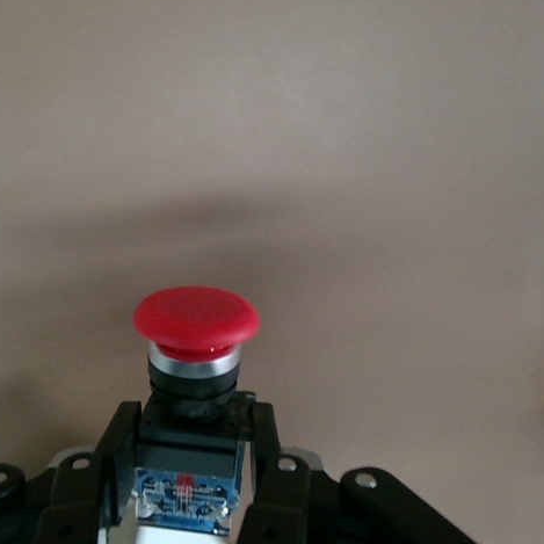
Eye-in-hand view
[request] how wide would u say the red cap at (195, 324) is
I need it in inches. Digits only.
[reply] 1.5
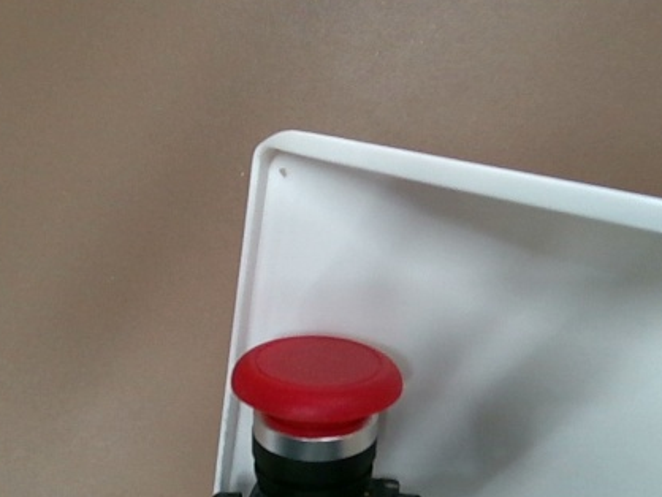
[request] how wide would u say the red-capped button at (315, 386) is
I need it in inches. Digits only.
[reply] 1.4
